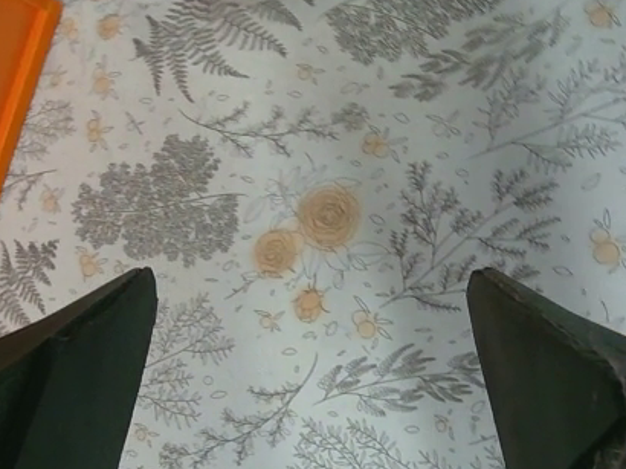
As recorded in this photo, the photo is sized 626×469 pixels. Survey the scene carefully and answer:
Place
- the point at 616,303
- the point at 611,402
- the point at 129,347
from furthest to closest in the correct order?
the point at 616,303 → the point at 129,347 → the point at 611,402

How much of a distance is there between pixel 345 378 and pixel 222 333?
85mm

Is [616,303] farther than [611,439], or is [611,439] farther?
[616,303]

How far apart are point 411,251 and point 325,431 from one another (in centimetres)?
11.9

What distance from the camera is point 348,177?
36.5 centimetres

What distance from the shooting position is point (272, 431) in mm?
372

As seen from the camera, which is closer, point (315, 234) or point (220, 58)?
point (315, 234)

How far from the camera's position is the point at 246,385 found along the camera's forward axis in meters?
0.379

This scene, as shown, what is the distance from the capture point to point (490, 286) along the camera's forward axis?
0.133m

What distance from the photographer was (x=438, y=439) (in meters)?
0.340

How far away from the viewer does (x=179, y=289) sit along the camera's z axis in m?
0.398

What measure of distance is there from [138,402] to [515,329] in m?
0.338

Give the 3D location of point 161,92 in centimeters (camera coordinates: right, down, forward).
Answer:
(-10.6, -9.9, 41.1)

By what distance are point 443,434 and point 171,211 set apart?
220mm

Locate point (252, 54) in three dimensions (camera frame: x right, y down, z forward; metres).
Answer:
(-0.040, -0.119, 0.391)

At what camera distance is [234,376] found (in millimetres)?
382

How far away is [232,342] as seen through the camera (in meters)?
0.383

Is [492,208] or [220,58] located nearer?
[492,208]

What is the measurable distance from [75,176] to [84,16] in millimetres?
121

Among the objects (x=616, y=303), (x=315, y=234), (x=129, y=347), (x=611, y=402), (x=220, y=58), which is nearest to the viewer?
(x=611, y=402)

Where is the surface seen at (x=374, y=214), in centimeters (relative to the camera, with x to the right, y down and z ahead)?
(3.7, -1.2, 35.9)

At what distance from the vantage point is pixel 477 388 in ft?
1.101

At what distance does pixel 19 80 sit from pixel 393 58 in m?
0.277
